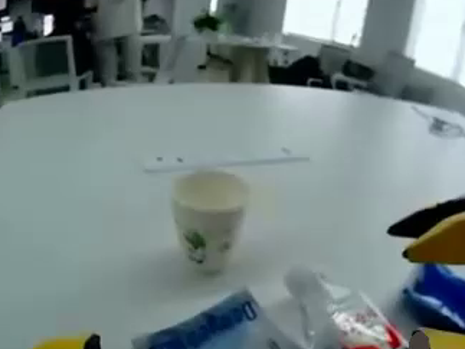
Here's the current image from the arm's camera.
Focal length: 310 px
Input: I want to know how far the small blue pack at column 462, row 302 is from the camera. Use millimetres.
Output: 245 millimetres
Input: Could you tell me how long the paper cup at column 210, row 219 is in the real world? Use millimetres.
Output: 96 millimetres
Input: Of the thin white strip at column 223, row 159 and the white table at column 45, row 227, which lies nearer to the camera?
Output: the white table
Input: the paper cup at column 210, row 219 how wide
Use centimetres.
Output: 5.7 centimetres
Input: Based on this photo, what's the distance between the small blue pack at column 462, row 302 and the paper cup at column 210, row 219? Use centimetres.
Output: 26.3 centimetres
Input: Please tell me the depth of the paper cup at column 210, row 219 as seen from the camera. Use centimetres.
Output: 24.6 centimetres
